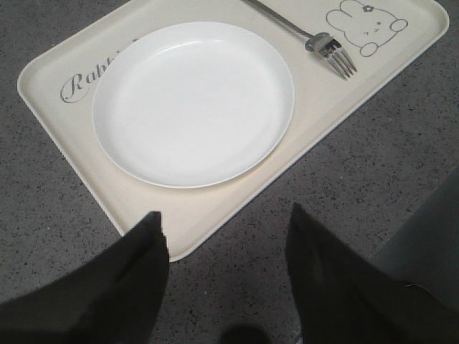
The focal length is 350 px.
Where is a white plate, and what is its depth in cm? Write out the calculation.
Position in the image: (193, 105)
Opposite edges: (93, 104), (292, 104)
Size in the image = 292 − 93 = 199 px
Real size ≈ 18.4 cm
Distance from the camera = focal length × real size / size in the image = 350 × 18.4 / 199 = 32.4 cm
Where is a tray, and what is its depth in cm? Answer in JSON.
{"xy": [56, 84], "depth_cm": 36.8}
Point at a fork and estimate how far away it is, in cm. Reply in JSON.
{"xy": [320, 43], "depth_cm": 34.8}
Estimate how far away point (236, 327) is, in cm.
24.8
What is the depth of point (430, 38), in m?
0.352
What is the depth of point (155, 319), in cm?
10.4
